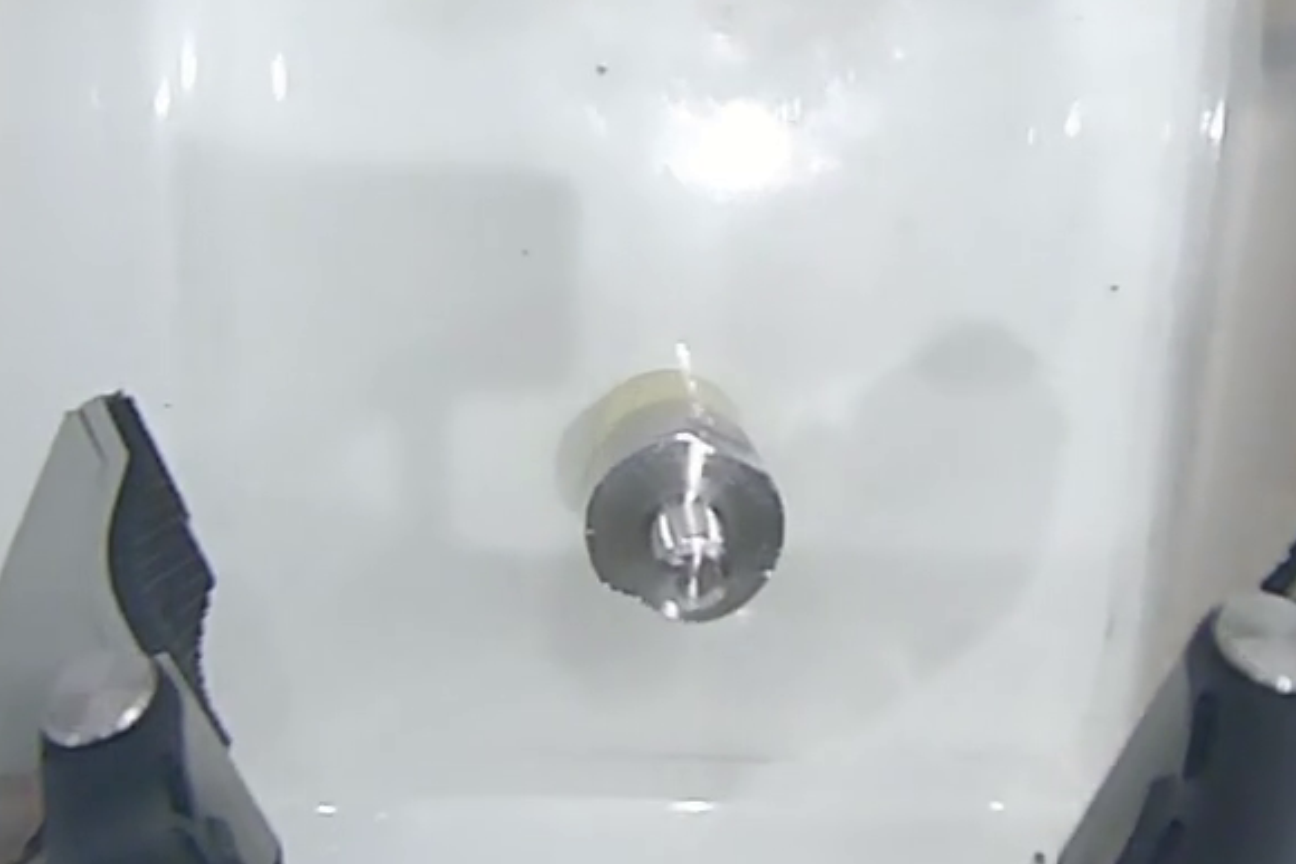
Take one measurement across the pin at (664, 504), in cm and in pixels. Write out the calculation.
True span: about 2.4 cm
Edge pixels: (586, 546), (758, 455)
Apparent span = sqrt((758 - 586)^2 + (546 - 455)^2) = 195 px
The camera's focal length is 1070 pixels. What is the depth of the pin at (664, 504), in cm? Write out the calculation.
Depth = focal length * true span / apparent span = 1070 * 2.4 / 195 = 13.2 cm
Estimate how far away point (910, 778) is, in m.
0.192
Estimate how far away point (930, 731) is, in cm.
19.1
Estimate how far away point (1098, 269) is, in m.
0.183
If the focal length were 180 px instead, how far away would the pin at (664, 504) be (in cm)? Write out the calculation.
Depth = focal length * true span / apparent span = 180 * 2.4 / 195 = 2.2 cm
